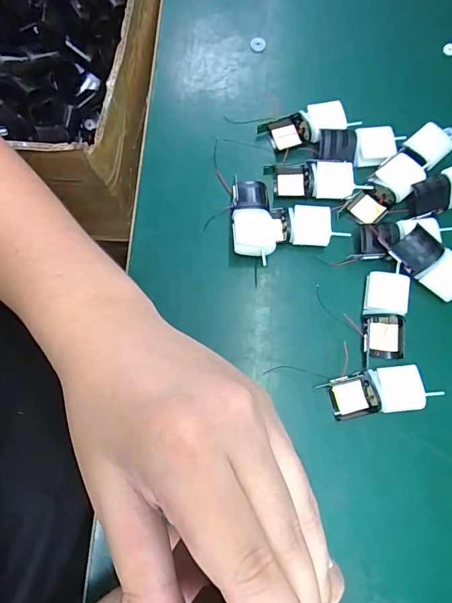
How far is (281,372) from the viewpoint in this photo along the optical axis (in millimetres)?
370

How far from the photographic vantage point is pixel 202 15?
0.477 metres

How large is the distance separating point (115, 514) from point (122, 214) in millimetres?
367

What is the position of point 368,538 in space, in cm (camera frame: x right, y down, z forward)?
(11.6, 19.2, 33.8)

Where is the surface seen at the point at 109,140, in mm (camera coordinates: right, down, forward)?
(-120, -166, 429)

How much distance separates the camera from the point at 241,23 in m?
0.471

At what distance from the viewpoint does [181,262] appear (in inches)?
15.69

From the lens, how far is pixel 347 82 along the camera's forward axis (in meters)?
0.462

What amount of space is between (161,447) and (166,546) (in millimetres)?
51

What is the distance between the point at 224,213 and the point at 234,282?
0.236 ft

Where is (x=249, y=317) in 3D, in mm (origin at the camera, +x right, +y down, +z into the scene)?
(22, 15, 386)

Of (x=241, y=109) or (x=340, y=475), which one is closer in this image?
(x=340, y=475)

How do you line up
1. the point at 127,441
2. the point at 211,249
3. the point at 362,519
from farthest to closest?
the point at 211,249
the point at 362,519
the point at 127,441

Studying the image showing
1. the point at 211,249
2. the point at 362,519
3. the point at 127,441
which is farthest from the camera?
the point at 211,249

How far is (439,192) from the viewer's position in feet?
1.316

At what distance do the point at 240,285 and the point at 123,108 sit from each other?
0.708ft

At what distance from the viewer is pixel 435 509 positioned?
34.6cm

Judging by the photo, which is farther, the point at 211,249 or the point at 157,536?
the point at 211,249

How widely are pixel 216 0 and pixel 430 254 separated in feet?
1.242

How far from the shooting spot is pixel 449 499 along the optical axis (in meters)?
0.349

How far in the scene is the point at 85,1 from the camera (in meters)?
0.550

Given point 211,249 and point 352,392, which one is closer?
point 352,392

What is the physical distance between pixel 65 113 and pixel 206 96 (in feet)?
0.806
